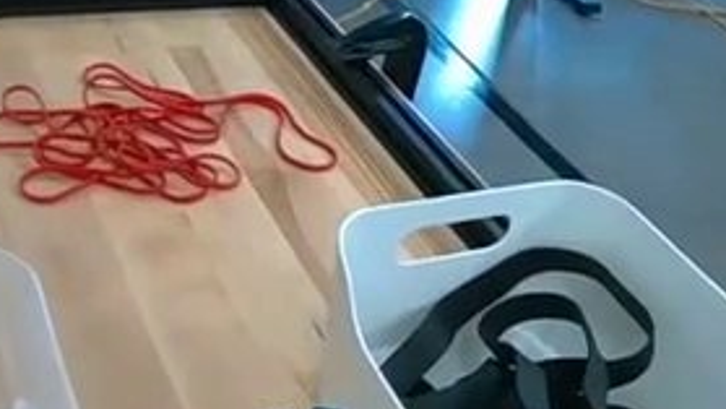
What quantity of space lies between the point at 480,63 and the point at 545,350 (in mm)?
2473

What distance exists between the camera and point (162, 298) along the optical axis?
37.6cm

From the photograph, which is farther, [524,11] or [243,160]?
[524,11]

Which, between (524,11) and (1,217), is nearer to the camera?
(1,217)

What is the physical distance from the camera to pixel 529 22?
10.278 feet

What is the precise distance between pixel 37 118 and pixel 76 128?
0.88 inches

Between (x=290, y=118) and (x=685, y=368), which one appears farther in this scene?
(x=290, y=118)

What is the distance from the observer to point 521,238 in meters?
0.385

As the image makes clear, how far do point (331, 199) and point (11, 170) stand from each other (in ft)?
0.562

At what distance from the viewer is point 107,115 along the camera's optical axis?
0.475m

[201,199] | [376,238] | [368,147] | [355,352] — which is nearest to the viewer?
[355,352]

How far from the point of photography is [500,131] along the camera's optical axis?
246.1 cm

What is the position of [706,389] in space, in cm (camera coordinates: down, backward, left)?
(7.3, -34.6, -13.1)

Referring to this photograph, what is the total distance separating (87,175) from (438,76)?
227.2 cm

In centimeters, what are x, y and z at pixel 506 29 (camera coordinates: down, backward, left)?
(-57.5, -303.0, -46.1)

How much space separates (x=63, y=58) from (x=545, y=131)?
210.5cm

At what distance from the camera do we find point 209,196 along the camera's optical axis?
0.445 metres

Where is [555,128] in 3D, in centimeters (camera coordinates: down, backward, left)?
(-20.4, -253.6, -52.7)

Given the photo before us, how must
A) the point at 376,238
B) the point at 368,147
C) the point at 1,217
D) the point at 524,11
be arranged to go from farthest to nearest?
the point at 524,11 → the point at 368,147 → the point at 1,217 → the point at 376,238

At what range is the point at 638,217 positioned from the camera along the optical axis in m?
0.369

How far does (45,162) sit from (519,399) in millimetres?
268

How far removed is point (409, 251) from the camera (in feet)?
1.415

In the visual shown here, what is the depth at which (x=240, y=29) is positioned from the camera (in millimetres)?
604
